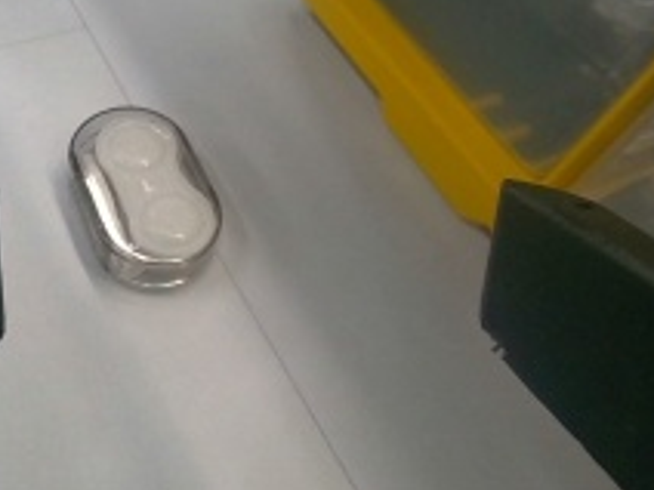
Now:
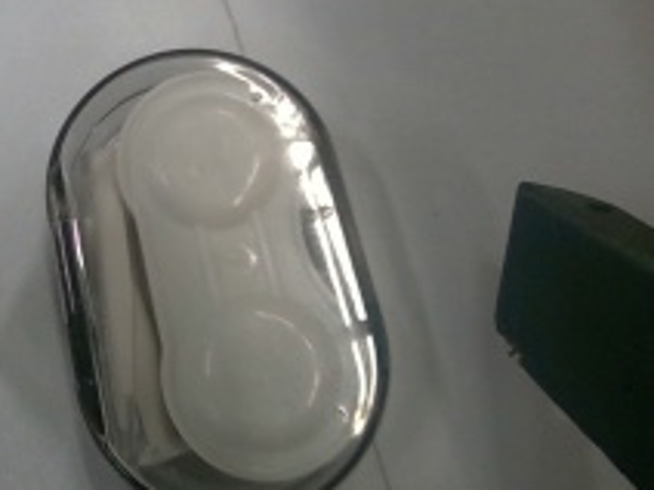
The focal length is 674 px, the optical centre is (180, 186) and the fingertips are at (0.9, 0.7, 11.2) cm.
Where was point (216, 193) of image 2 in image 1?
[140, 160]
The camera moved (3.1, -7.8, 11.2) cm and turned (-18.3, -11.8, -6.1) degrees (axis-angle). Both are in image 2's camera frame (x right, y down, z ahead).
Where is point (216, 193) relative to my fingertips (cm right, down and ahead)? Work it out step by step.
Match in image 1: (140, 160)
Lens distortion: small
With the camera's turn undone = (140, 160) rotated by (18.3, 11.8, 6.1) degrees = (298, -65)
Disparity in y = -65 − 193 = -258 px
Pixels from centre = -65 − 186 = -251 px
Depth = (focal length × move down − pixels from centre × move ahead) ÷ disparity = (674 × (-7.8) − (-251) × 11.2) ÷ (-258) = (-5257.2 − (-2811.2)) ÷ (-258) = -2446 ÷ (-258) = 9.5 cm
Right of the camera = (x − centre x) × depth ÷ focal length = (216 − 180) × 9.5 ÷ 674 = 0.5 cm
Down from the camera = (y − centre y) × depth ÷ focal length = (193 − 186) × 9.5 ÷ 674 = 0.1 cm
From the fingertips = (right, down, depth) − fingertips = (0.5, 0.1, 9.5) − (0.9, 0.7, 11.2) = (-0.4, -0.6, -1.7) cm
If I closed now, would that point be between the fingertips? maybe
